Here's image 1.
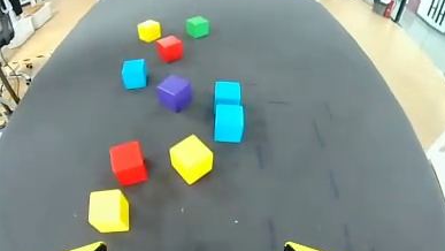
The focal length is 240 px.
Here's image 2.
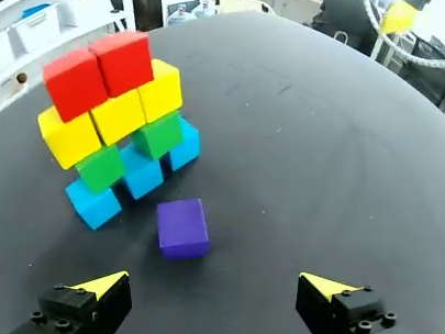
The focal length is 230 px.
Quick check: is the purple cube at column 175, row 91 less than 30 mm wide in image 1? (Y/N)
N
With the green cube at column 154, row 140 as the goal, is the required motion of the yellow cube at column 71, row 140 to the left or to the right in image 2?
right
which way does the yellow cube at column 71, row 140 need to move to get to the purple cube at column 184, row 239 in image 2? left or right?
right
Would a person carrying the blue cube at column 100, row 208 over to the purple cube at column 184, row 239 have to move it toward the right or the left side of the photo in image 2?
right
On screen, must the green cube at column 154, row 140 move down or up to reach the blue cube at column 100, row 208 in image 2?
down
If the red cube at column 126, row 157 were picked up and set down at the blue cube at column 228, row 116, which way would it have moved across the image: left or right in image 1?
right
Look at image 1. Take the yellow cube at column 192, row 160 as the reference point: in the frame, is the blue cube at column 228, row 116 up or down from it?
up
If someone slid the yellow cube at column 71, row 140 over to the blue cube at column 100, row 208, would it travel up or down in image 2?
down
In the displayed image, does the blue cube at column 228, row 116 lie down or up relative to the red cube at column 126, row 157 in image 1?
up
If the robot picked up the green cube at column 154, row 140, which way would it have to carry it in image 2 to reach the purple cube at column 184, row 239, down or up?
down
